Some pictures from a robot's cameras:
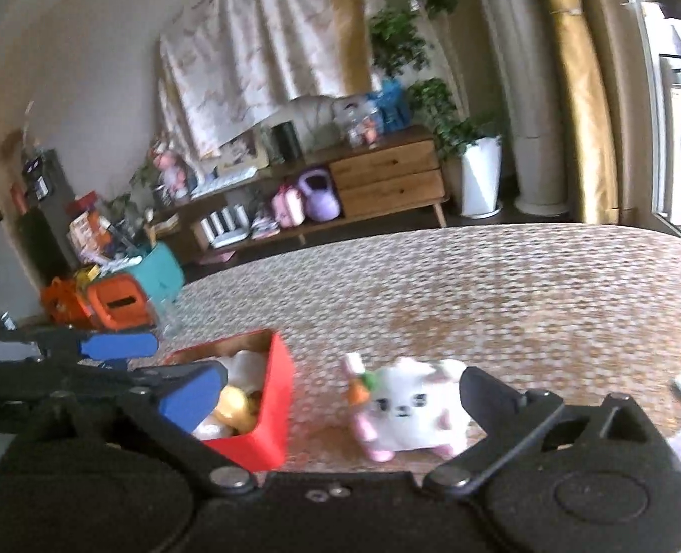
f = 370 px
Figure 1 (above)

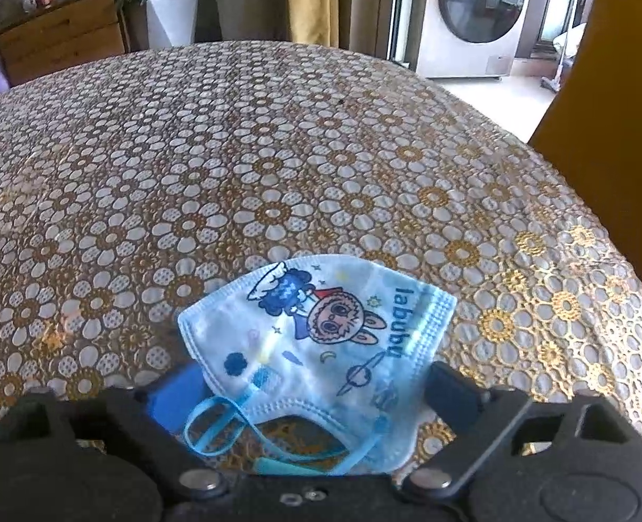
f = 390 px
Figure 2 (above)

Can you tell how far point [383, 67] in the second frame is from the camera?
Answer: About 36.1 cm
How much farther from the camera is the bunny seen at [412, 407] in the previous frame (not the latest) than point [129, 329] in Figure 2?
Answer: 12.8 cm
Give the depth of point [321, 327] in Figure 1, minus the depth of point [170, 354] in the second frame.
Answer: 40.5 cm
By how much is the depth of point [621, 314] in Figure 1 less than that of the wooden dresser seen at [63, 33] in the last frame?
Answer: 66.0 cm
